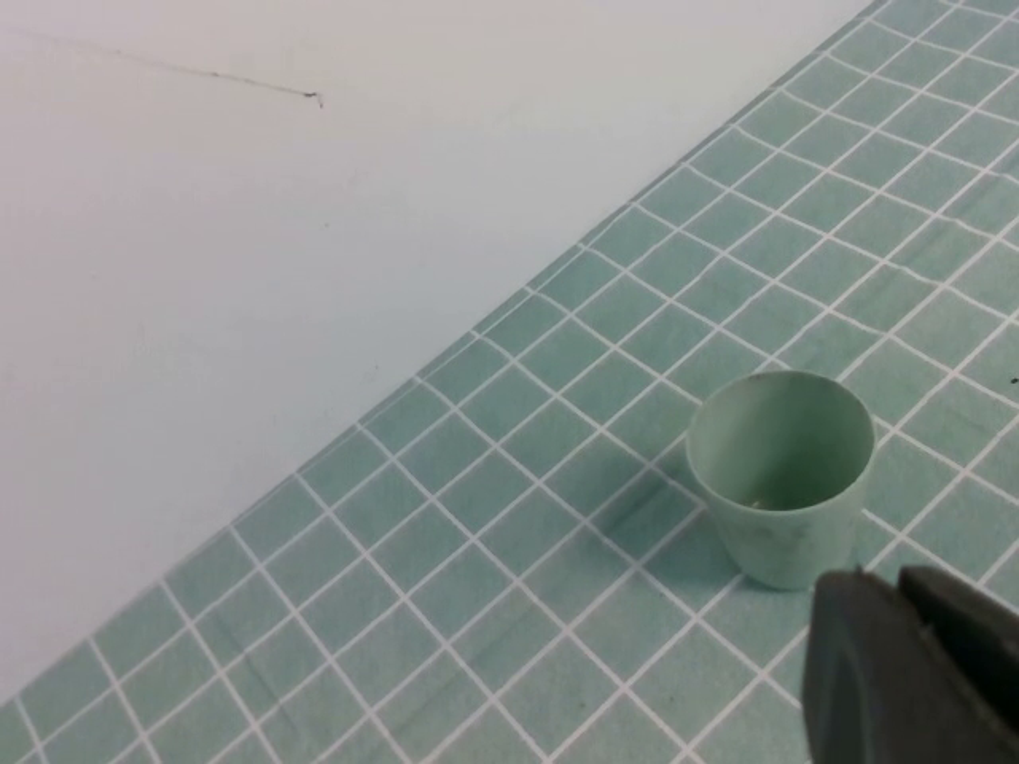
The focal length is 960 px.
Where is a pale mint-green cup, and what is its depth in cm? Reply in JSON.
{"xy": [780, 444], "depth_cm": 45.8}
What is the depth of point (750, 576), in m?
0.461
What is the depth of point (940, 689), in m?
0.082
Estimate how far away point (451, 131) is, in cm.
53.7
